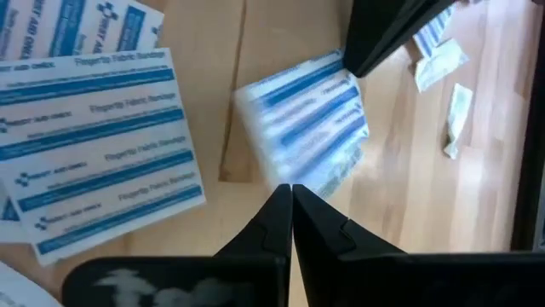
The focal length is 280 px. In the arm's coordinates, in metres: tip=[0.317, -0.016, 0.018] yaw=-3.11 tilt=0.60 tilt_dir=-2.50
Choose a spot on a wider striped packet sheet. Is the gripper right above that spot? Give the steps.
Wider striped packet sheet: pixel (98, 146)
Going straight down, the gripper lands at: (264, 189)
Gap right in the picture ~ -0.068 m
Gap up in the picture ~ 0.020 m
Picture right, in the arm's axes = (cos(yaw), sin(yaw)) = (cos(-3.11), sin(-3.11)) = (-1.000, -0.032)
Picture up, in the arm's axes = (-sin(yaw), cos(yaw)) = (0.032, -1.000)
Move = gap right * picture right + gap up * picture up = -0.068 * (-1.000, -0.032) + 0.020 * (0.032, -1.000) = (0.069, -0.018) m
New position = tip + move = (0.317, -0.016) + (0.069, -0.018) = (0.386, -0.034) m
Distance to move = sqrt(0.069**2 + (-0.018)**2) = 0.071 m
Lined up (within 0.02 m)? 0.071 >= 0.02, so no
